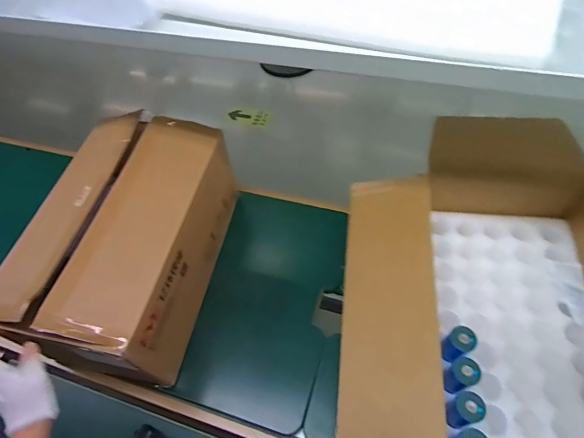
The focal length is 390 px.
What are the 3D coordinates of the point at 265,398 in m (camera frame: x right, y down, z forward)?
(-0.056, 0.379, 0.815)

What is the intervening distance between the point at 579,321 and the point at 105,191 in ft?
2.784

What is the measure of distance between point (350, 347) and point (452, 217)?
381 millimetres

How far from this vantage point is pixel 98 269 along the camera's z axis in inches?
24.69

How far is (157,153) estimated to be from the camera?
755 millimetres

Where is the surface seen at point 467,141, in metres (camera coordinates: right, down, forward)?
(0.334, -0.147, 0.749)

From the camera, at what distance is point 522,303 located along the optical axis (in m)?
0.687

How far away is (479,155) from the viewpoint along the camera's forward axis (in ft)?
2.470

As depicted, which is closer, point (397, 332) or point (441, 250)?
point (397, 332)

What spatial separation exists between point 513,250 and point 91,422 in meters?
0.851

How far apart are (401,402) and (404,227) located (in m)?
0.255

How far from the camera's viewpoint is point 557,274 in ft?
2.314

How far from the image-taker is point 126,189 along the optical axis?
708 mm

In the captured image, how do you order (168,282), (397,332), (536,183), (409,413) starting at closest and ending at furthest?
(409,413) < (397,332) < (168,282) < (536,183)

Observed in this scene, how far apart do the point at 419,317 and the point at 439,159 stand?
1.110ft

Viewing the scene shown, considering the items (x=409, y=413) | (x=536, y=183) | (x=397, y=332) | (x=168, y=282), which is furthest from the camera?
(x=536, y=183)

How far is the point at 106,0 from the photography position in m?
0.563

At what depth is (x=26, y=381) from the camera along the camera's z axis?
0.501 metres

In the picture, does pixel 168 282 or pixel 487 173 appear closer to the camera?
pixel 168 282

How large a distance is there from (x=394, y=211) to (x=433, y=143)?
217mm

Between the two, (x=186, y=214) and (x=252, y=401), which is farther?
(x=252, y=401)

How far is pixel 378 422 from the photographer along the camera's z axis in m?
0.528

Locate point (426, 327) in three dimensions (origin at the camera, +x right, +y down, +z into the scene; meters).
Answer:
(0.195, 0.157, 0.567)
